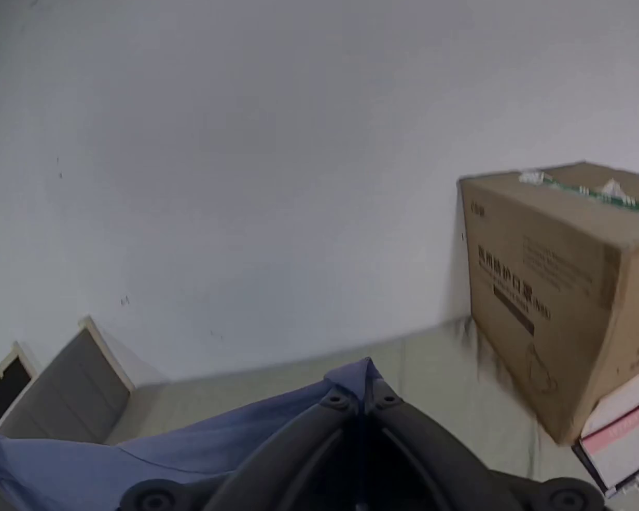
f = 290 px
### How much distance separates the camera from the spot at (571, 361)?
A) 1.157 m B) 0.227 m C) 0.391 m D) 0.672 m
C) 0.391 m

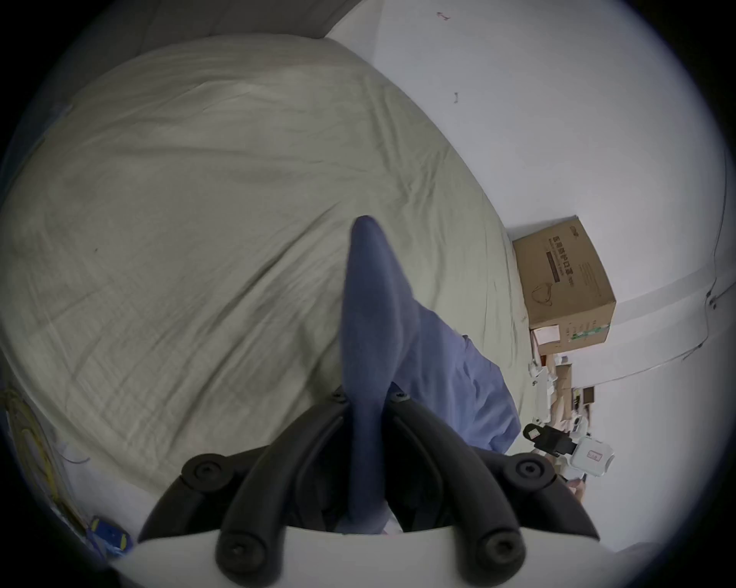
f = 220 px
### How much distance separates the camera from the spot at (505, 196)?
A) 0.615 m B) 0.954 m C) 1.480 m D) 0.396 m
B) 0.954 m

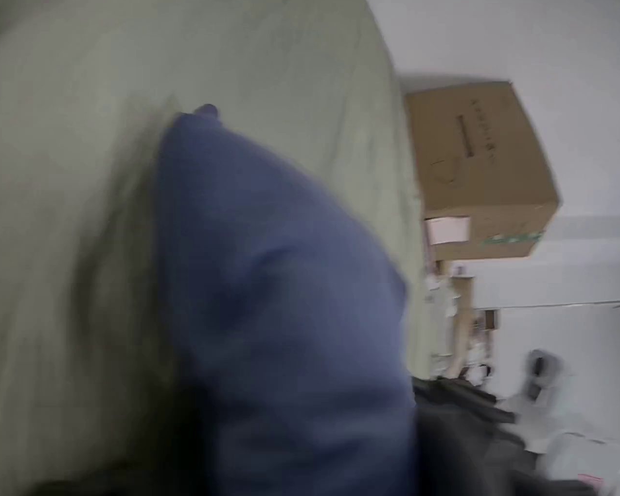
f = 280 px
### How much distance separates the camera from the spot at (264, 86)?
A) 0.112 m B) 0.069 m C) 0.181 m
A) 0.112 m

